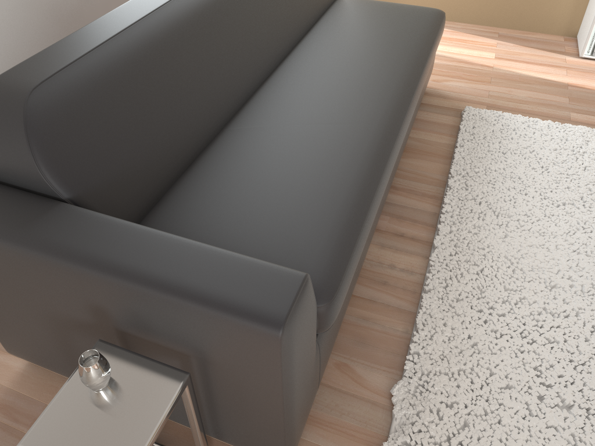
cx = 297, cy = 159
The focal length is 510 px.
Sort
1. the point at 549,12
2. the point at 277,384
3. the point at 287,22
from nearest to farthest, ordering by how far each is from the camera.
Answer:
the point at 277,384 < the point at 287,22 < the point at 549,12

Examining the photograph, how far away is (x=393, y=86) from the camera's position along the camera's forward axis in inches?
77.8

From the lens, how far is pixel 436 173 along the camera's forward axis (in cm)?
230

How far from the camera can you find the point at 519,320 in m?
1.65

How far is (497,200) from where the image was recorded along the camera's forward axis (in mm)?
2111

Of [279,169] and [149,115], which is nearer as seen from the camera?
[149,115]

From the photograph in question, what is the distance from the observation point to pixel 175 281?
3.32 feet

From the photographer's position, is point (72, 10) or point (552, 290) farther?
point (72, 10)

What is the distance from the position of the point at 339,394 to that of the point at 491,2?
2931 mm

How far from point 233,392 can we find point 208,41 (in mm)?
1117

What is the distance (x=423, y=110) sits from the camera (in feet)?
8.95

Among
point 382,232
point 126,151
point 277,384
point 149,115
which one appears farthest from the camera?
point 382,232

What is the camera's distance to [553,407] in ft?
4.78

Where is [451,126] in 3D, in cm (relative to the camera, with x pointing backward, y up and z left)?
(-261, 17, -78)

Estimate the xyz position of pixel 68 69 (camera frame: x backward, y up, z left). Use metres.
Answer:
(-1.33, 0.23, 0.60)

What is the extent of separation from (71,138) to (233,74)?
0.70 m

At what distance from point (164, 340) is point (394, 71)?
1404mm

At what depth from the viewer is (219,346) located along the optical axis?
103 cm

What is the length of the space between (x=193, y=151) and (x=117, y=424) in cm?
81

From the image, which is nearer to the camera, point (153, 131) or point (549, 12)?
point (153, 131)

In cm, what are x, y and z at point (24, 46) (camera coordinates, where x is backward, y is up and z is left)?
(-221, 49, 118)

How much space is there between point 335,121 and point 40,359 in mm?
1156

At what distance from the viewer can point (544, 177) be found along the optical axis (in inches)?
87.5
